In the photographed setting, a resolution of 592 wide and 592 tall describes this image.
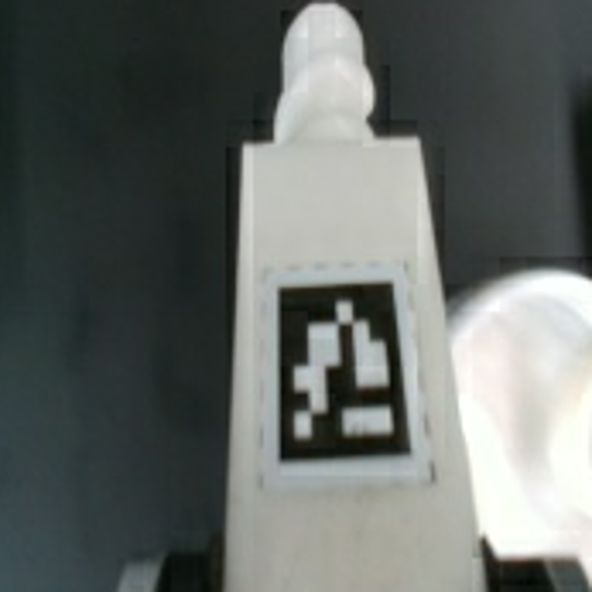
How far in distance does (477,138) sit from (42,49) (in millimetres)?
158

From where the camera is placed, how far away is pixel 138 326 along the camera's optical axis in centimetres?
19.2

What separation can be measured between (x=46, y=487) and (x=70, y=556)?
0.051 feet

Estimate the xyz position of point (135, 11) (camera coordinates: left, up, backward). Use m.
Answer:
(0.059, 0.058, -0.200)

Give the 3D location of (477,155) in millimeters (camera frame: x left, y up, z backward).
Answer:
(-66, 29, -196)

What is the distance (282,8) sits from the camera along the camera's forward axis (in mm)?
201

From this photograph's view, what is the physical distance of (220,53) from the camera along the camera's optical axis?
199mm

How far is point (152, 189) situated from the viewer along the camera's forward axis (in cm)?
19.5

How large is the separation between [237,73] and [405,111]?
2.44 inches

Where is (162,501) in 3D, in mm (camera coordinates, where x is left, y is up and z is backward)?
(46, -40, -187)

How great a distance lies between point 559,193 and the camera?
195 millimetres

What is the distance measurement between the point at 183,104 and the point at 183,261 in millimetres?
33

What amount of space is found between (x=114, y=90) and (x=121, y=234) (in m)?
0.030

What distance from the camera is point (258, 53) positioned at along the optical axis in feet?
0.654

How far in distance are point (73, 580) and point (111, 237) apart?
0.067m

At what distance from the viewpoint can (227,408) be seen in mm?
190

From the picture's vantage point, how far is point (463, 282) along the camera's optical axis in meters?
0.192

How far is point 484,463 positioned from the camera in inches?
7.36
